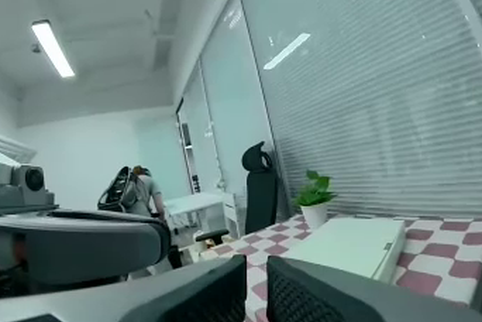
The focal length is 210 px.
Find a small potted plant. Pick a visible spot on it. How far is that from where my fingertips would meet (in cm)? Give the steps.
Where the fingertips would meet: at (241, 252), depth ≈ 10.7 cm
Small potted plant: at (313, 197), depth ≈ 81.1 cm
Ahead = object depth - fingertip depth = 81.1 - 10.7 = 70.4 cm
Right of the fingertips ≈ 23.6 cm
Down from the fingertips ≈ 12.4 cm
Total distance = √(ahead² + right² + down²) = √(70.4² + 23.6² + 12.4²) = 75.3 cm
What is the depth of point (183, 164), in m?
3.98
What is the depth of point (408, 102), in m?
0.62
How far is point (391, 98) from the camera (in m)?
0.67
